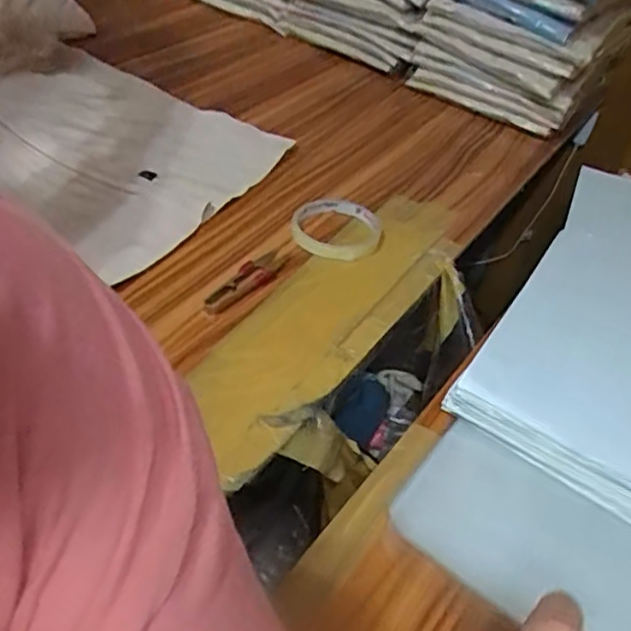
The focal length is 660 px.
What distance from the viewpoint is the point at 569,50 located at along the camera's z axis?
2.631ft

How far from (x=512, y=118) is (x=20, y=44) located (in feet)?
2.133

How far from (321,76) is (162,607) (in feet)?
3.113

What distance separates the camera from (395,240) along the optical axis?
660mm

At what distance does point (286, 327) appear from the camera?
0.550 metres

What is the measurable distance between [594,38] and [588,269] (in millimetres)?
306

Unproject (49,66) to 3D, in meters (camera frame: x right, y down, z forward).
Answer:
(-0.346, -0.324, 0.861)

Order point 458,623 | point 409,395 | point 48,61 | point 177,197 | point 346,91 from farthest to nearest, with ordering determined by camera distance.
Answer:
point 346,91 > point 48,61 > point 409,395 > point 177,197 > point 458,623

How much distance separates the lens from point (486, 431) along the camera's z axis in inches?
19.03

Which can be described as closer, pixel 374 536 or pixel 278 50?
pixel 374 536

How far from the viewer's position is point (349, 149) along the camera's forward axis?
103.5 centimetres

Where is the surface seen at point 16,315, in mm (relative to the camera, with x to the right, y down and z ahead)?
(-79, 0, 174)

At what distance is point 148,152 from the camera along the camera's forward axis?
0.718 m

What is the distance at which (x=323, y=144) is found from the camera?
1.059m

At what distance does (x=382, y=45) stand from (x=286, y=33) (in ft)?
0.528

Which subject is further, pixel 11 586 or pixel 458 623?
pixel 458 623

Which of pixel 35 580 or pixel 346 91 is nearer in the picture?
pixel 35 580

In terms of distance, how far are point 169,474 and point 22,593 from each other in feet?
0.162

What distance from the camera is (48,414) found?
0.571 feet

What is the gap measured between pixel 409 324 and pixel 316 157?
1.567ft

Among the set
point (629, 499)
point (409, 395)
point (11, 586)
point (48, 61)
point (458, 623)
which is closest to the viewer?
point (11, 586)

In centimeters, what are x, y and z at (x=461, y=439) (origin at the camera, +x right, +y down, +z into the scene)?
(10.8, 9.2, 49.1)

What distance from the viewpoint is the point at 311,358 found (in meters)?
0.518
